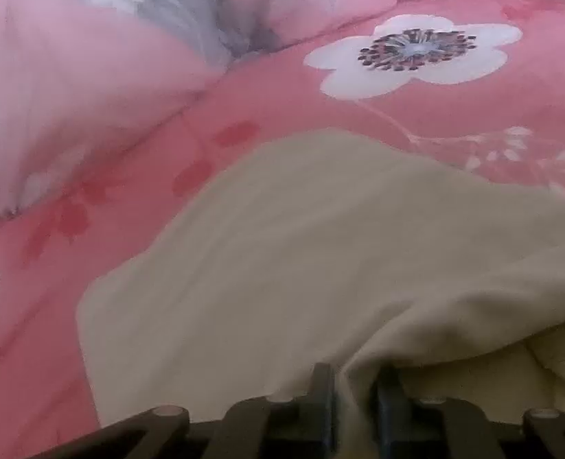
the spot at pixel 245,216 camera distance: 24.7 centimetres
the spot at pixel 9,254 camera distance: 45.5 centimetres
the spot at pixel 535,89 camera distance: 38.4 centimetres
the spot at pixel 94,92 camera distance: 48.7 centimetres
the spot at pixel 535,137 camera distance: 32.7 centimetres
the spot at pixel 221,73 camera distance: 61.1 centimetres
